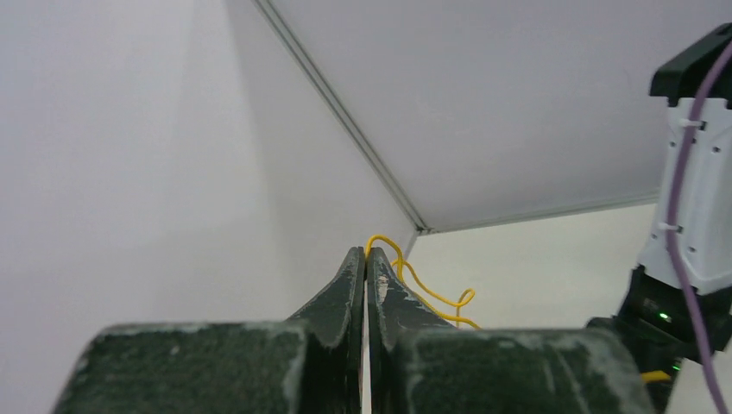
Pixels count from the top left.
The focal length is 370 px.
**Question:** Estimate how far from the lens pixel <456, 266> is. Measure in inches. Number only.
**Answer:** 36.6

**Question:** Pixel <36, 356> is how far from the camera? Measure in inches. Number only.
**Answer:** 19.5

**Question:** Hey, which is nearer the camera, pixel <177, 40> or pixel <277, 105>?
**Answer:** pixel <177, 40>

**Question:** Pixel <318, 141> closer than 70 in to the lens?
**Answer:** Yes.

**Question:** how far between pixel <638, 240> and pixel <217, 274>
Measure in inches. Number only.
**Answer:** 31.3

**Question:** how far away is pixel <217, 274> from the camera in this shot
Measure in inches. Number only.
**Answer:** 27.4

